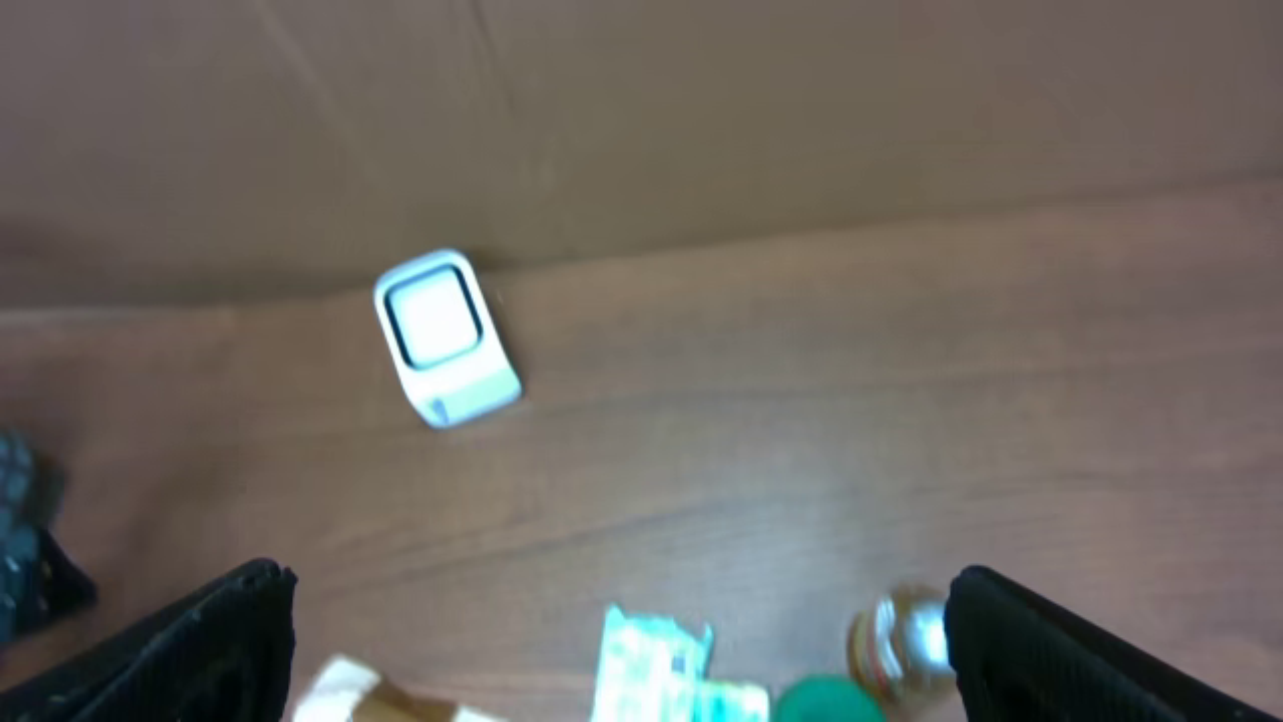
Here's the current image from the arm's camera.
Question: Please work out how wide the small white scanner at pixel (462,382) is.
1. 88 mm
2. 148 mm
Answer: 1

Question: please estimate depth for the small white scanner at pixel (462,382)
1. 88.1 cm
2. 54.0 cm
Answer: 2

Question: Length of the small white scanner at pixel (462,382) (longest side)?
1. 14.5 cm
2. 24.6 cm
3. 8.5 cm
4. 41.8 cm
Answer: 1

